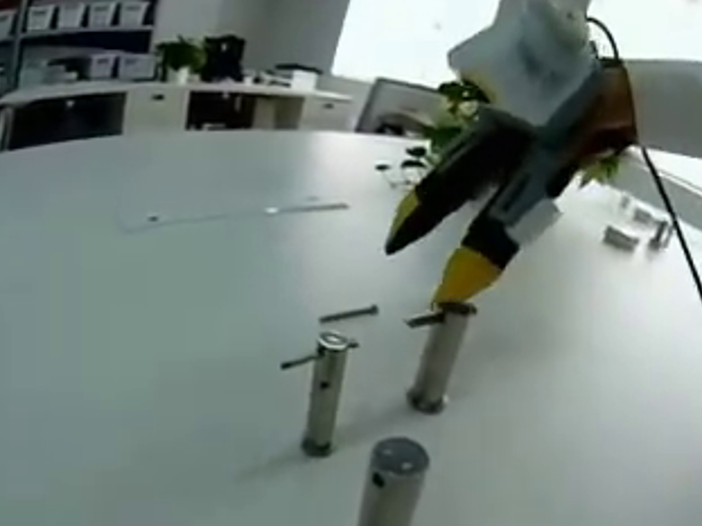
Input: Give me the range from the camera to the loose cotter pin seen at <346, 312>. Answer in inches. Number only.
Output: 14.1
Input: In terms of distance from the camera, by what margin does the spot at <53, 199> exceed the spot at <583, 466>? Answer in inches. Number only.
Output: 11.5
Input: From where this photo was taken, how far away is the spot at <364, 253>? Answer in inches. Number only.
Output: 19.2
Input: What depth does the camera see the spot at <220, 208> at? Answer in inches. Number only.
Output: 21.7
